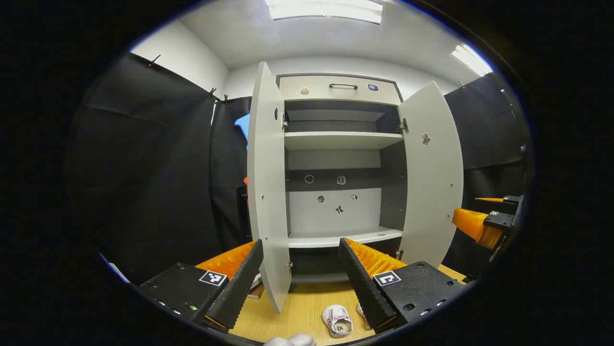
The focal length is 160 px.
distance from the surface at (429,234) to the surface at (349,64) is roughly 207.9cm
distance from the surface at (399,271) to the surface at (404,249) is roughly 54.2cm
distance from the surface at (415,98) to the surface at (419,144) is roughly 20.3cm
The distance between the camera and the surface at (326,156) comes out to 71.8cm.
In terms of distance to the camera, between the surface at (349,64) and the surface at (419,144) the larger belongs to the surface at (349,64).
